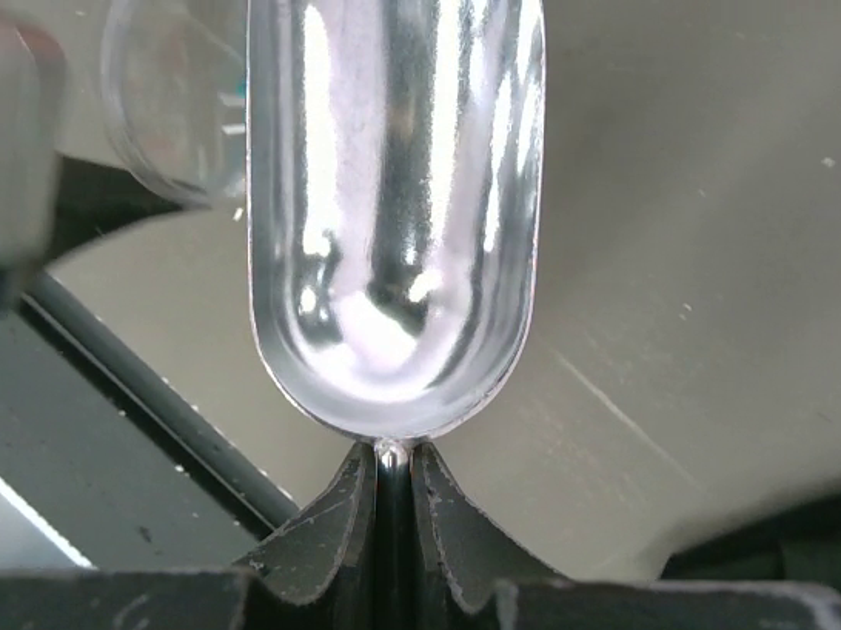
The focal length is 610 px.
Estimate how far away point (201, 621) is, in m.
0.032
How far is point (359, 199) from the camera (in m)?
0.125
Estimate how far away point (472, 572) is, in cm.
7.5
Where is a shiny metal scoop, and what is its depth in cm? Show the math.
Position in the image: (395, 116)
Endpoints: (250, 220), (536, 220)
Size in the image = 536 - 250 = 286 px
Actual size ≈ 6.1 cm
Depth = focal length · actual size / size in the image = 610 · 6.1 / 286 = 13.0 cm
